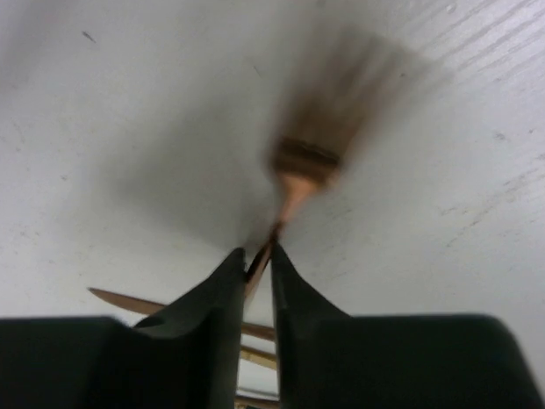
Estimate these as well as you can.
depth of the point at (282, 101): 0.10 m.
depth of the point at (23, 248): 0.17 m.
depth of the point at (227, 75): 0.10 m.
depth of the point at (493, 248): 0.13 m.
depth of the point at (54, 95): 0.11 m.
